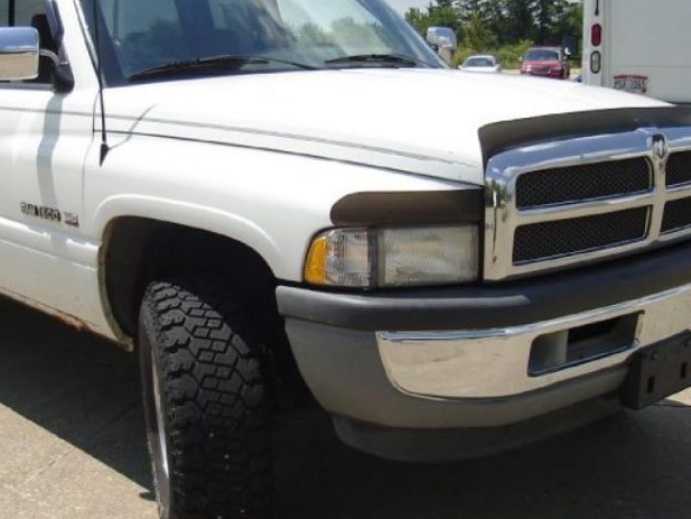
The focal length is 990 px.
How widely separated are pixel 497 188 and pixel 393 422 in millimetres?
676

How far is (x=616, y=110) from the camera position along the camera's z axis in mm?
2954

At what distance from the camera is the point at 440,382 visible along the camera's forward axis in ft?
8.55

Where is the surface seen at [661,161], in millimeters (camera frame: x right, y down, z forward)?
(922, -286, 2979)

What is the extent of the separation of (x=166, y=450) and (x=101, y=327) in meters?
0.65

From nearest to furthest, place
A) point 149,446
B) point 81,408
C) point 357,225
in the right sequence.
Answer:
1. point 357,225
2. point 149,446
3. point 81,408

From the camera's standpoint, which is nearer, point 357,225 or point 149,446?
point 357,225

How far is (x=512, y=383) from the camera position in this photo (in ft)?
8.71

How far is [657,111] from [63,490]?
2423mm

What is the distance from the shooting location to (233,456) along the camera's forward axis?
9.44 feet

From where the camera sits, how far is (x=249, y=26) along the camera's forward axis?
3787mm

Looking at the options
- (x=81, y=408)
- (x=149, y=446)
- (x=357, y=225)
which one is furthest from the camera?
(x=81, y=408)

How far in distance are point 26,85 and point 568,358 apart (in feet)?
7.85

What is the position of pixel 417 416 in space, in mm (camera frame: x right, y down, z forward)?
(188, 415, 2662)

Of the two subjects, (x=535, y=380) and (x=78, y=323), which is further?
(x=78, y=323)

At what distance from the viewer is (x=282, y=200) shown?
2652 millimetres

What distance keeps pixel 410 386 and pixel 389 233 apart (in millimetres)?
398

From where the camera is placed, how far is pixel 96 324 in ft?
11.6

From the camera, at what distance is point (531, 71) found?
3927cm

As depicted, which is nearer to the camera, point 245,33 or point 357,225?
point 357,225

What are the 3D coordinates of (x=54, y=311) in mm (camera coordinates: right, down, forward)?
(-1151, 204, 3869)

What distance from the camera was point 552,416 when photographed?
2919mm

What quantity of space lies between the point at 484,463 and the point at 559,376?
1.18 metres
